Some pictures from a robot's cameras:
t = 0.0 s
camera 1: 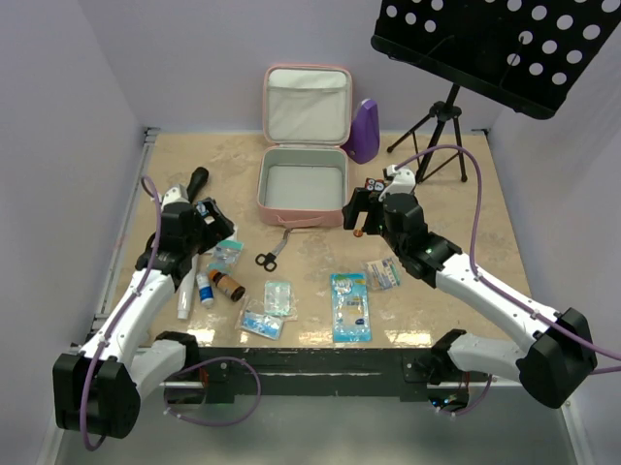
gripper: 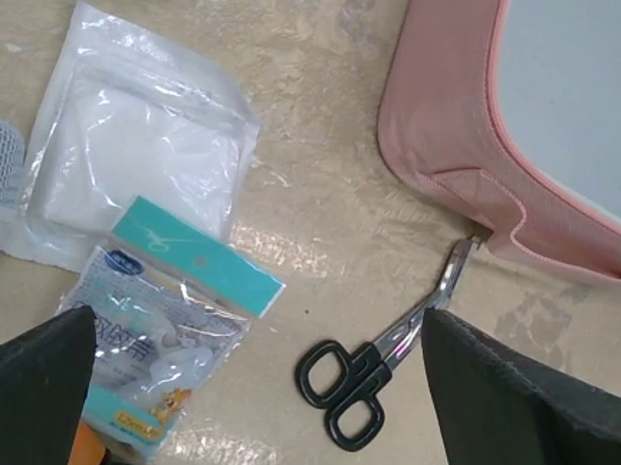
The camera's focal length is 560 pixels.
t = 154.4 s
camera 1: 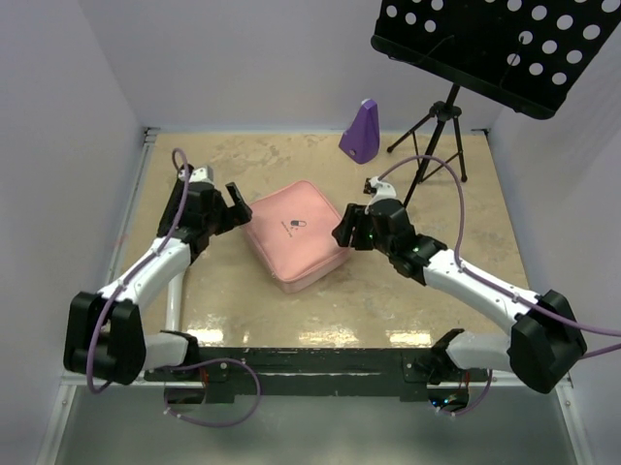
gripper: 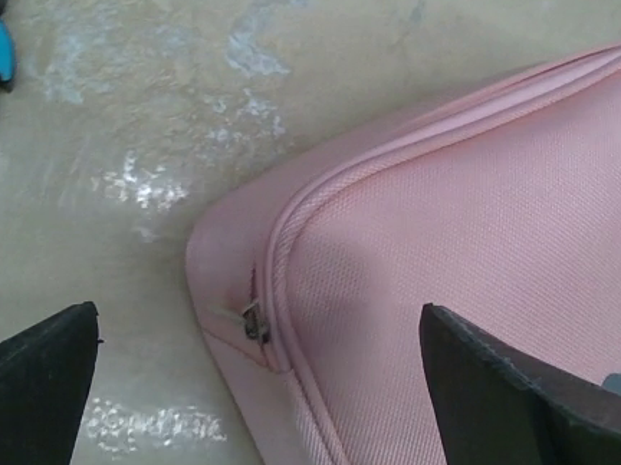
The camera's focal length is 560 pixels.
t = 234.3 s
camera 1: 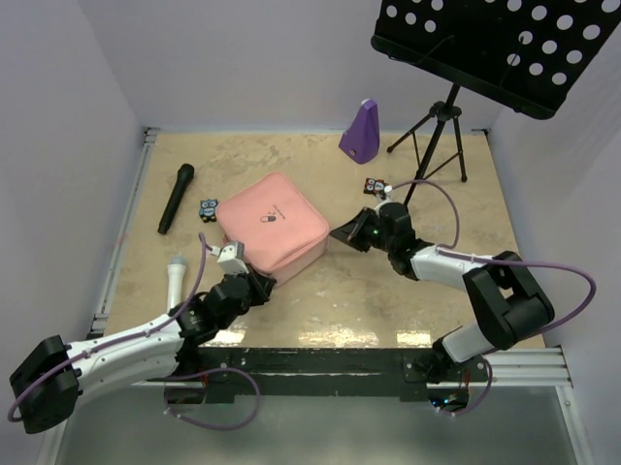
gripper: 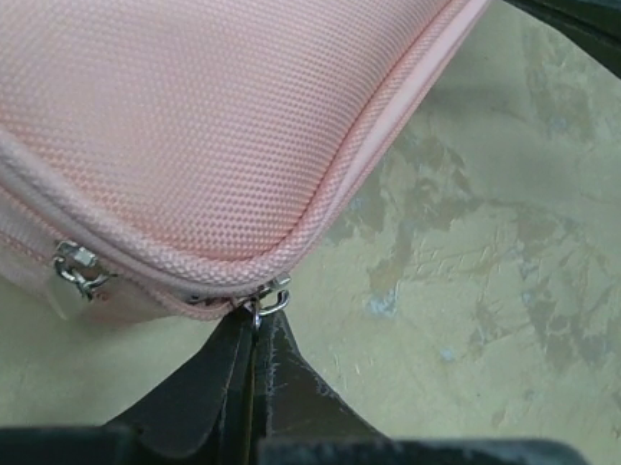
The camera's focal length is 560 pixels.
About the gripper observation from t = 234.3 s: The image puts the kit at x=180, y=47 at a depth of 114 mm.
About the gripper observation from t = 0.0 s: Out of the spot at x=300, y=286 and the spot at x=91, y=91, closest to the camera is the spot at x=91, y=91.
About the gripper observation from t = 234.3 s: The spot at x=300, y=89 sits 126 mm from the camera.
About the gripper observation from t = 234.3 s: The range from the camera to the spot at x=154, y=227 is 105 mm.
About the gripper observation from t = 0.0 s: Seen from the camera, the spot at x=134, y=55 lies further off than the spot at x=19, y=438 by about 134 mm.
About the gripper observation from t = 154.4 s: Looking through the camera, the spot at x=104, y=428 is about 231 mm away.
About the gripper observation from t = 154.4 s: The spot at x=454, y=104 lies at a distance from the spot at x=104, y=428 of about 189 mm.
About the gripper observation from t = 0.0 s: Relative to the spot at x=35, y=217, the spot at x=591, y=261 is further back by 102 mm.
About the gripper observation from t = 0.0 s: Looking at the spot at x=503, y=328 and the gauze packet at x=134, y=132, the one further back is the spot at x=503, y=328.
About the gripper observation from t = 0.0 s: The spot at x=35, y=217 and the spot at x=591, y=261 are 284 mm apart.
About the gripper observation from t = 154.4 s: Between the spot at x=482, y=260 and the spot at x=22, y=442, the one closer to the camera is the spot at x=22, y=442.
